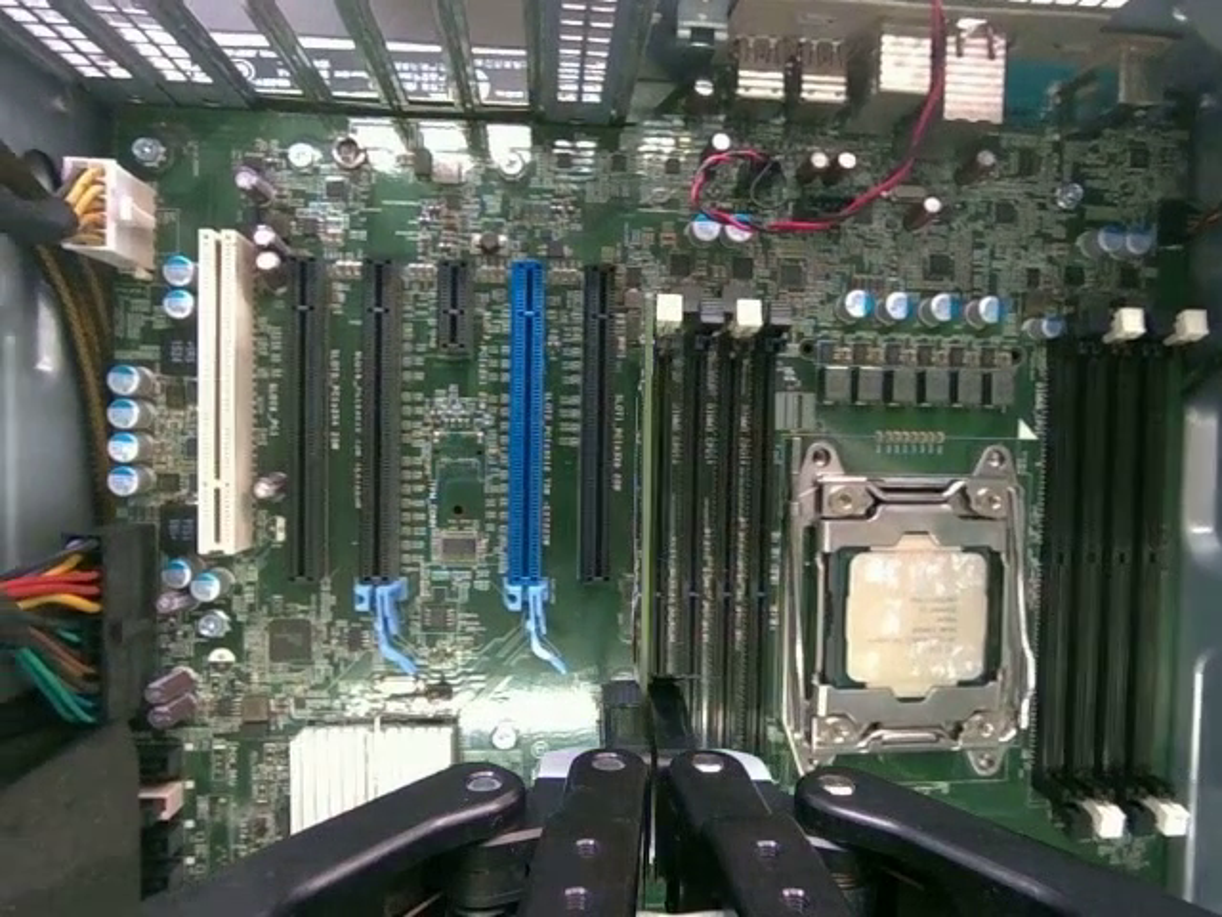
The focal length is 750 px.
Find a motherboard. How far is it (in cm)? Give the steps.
Location: (524, 434)
Edges: (122, 492), (1168, 505)
Apparent span = √((1168 − 122)² + (505 − 492)²) = 1046 px
Actual span ≈ 31.0 cm
Distance from the camera = focal length × actual span ÷ apparent span = 750 × 31.0 ÷ 1046 = 22.2 cm
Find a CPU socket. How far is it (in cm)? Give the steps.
Location: (905, 612)
Edges: (907, 750), (913, 476)
Apparent span = √((913 − 907)² + (750 − 476)²) = 274 px
Actual span ≈ 8.3 cm
Distance from the camera = focal length × actual span ÷ apparent span = 750 × 8.3 ÷ 274 = 22.7 cm
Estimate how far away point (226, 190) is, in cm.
20.9
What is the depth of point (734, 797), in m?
0.101
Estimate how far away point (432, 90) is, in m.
0.201
